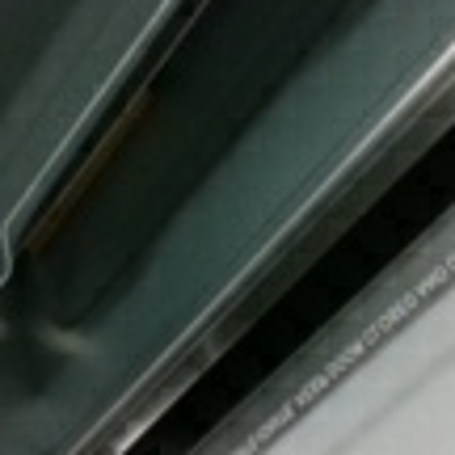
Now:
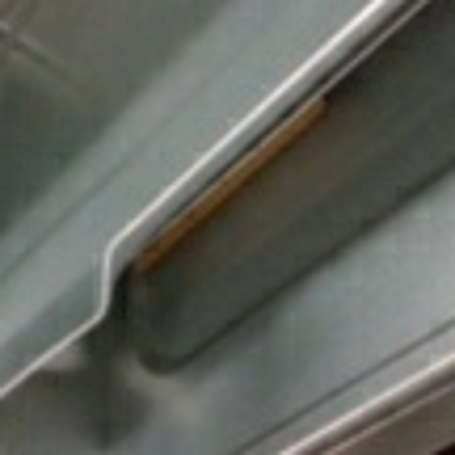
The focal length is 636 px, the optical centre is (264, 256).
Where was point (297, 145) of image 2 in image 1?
[137, 130]
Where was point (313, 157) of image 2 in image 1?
[151, 138]
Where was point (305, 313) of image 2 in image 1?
[165, 254]
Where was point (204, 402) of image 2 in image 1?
[106, 336]
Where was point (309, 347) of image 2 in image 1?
[172, 276]
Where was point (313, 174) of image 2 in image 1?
[154, 151]
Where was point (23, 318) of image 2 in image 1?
out of view
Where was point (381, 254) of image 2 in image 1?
[208, 200]
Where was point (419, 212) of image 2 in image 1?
[227, 166]
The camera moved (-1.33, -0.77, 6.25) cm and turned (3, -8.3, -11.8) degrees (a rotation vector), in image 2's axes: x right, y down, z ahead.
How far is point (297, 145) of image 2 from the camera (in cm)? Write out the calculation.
Same point in image 1: (137, 130)
Lens distortion: small
With the camera's turn undone = (137, 130) rotated by (-3, 8.3, 11.8) degrees = (255, 152)
Parallax in x = 255 − 297 = -42 px
Pixels from centre = 255 − 264 = -9 px
Depth = (focal length × move right − pixels from centre × move ahead) ÷ parallax = (636 × (-1.33) − (-9) × 6.25) ÷ (-42) = (-845.88 − (-56.25)) ÷ (-42) = -789.63 ÷ (-42) = 18.8 cm
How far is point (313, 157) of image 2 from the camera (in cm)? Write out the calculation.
Same point in image 1: (151, 138)
Lens distortion: small
With the camera's turn undone = (151, 138) rotated by (-3, 8.3, 11.8) degrees = (267, 162)
Parallax in x = 267 − 313 = -46 px
Pixels from centre = 267 − 264 = 3 px
Depth = (focal length × move right − pixels from centre × move ahead) ÷ parallax = (636 × (-1.33) − 3 × 6.25) ÷ (-46) = (-845.88 − 18.75) ÷ (-46) = -864.63 ÷ (-46) = 18.8 cm
